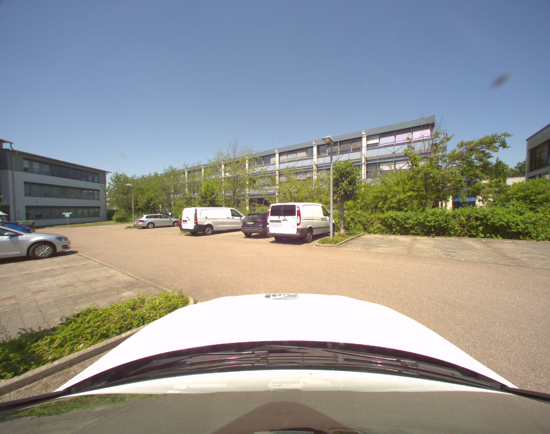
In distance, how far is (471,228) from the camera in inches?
391

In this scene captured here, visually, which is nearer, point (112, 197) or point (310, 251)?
point (310, 251)

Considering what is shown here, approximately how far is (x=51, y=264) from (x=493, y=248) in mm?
15133

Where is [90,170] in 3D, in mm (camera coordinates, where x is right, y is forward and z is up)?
(-34665, 37817, 8132)

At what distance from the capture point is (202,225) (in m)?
13.4

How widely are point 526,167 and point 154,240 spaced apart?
40.1m

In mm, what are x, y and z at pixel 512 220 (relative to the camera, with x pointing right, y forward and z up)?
(9943, 8756, -209)

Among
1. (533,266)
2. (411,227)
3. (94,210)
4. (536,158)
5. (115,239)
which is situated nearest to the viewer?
(533,266)

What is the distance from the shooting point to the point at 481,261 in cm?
563

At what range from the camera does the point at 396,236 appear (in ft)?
36.3

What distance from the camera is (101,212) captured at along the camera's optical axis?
4025cm

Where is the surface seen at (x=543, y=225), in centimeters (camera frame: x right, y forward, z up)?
(1091, 849, -38)

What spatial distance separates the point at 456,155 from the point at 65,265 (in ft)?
60.4

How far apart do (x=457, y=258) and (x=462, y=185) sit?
8.02 m

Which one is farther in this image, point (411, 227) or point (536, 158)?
point (536, 158)

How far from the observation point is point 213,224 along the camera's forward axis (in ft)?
46.0

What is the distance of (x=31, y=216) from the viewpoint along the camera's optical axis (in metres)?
26.6

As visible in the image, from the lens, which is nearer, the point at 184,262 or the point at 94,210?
the point at 184,262

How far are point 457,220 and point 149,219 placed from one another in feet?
80.5

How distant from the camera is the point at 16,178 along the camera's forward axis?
87.2 ft

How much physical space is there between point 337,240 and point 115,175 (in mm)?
39015

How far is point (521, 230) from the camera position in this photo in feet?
28.6

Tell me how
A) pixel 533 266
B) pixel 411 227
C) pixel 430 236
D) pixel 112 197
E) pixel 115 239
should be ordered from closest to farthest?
pixel 533 266, pixel 430 236, pixel 411 227, pixel 115 239, pixel 112 197
